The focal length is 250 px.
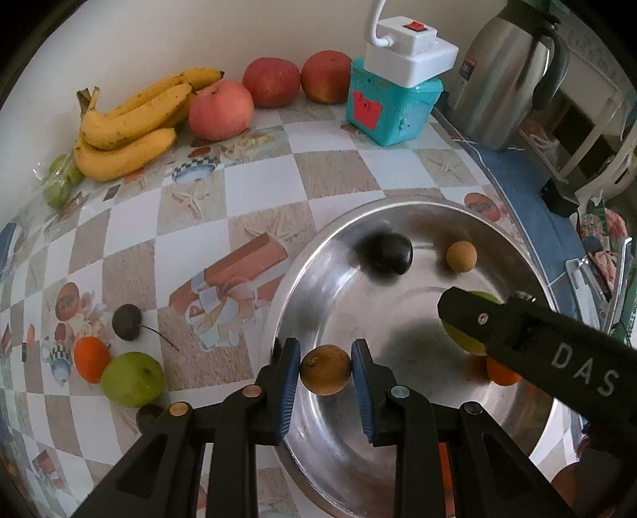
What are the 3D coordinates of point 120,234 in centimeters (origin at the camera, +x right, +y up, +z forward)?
(-19.0, 4.3, 16.8)

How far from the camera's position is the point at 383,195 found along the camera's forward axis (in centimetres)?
20.0

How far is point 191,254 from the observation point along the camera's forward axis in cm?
16.8

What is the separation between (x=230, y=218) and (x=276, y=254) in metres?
0.051

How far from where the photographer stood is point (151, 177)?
0.194m

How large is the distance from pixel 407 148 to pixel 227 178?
0.192 meters

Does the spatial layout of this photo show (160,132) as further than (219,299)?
Yes

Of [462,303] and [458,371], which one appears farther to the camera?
[458,371]

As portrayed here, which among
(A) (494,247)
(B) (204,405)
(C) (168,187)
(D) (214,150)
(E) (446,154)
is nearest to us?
(B) (204,405)

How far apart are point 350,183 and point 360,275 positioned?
88mm

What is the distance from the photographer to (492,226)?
0.162 m

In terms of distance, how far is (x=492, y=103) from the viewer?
0.701 feet

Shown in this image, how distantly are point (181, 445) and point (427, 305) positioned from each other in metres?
0.169

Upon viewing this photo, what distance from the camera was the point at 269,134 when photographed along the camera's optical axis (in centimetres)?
22.4

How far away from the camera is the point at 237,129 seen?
0.207 m

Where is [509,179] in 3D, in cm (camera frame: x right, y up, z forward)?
(25.7, 14.0, 24.2)

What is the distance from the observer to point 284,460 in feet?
0.322
